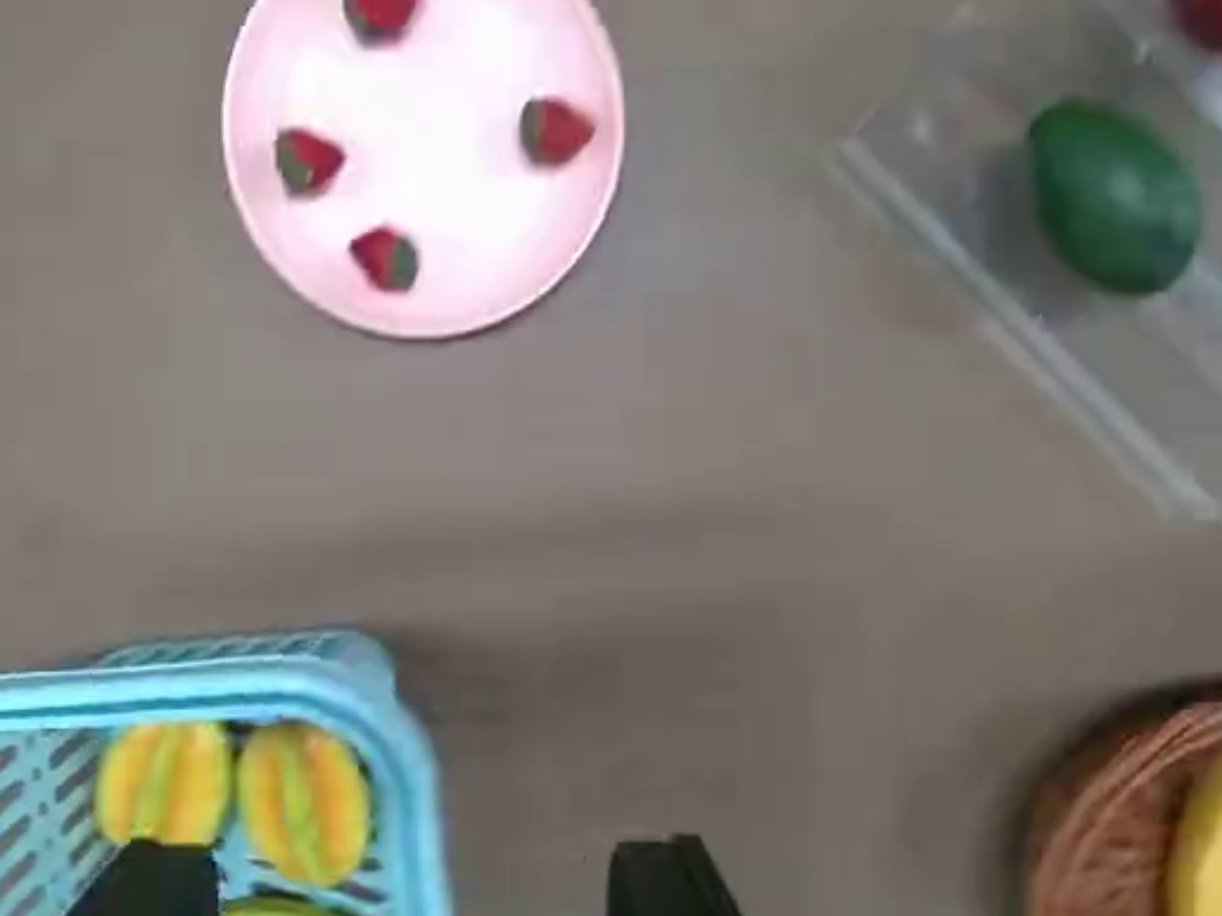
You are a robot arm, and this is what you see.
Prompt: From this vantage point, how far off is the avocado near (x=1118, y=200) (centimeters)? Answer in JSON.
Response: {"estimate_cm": 40.2}

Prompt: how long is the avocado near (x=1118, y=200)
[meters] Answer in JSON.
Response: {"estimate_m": 0.094}

